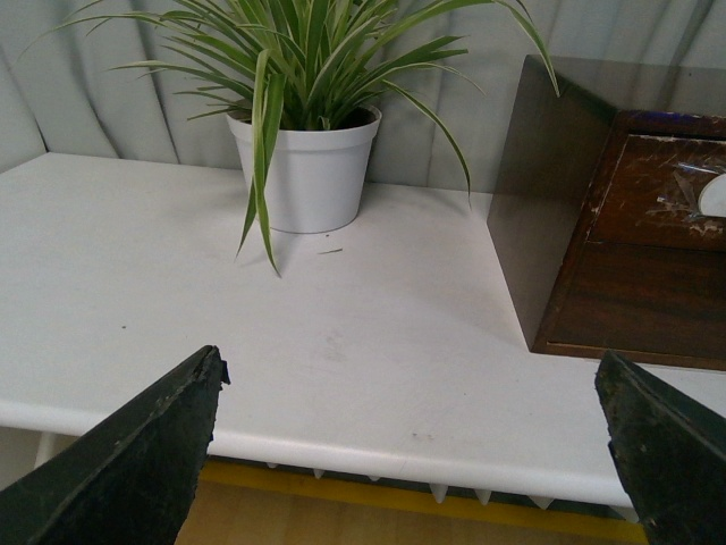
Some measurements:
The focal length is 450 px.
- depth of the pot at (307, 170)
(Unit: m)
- 0.506 m
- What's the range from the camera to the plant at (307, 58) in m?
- 0.473 m
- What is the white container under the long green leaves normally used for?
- It is a pot, normally used for holding soil and growing a plant.
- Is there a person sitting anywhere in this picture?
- No, there is nobody in the picture.
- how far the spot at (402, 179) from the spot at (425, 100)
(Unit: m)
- 0.133 m
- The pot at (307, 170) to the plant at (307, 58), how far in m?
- 0.116 m
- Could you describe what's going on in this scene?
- A leafy green plant in a white pot and a worn dark brown wooden box-like piece stand on a white surface, with pale grey curtains behind them. Two dark gripper fingers reach in from the lower corners, and nothing is held between them. Below the edge of the white surface there is a yellow strip and a light wood-coloured area.
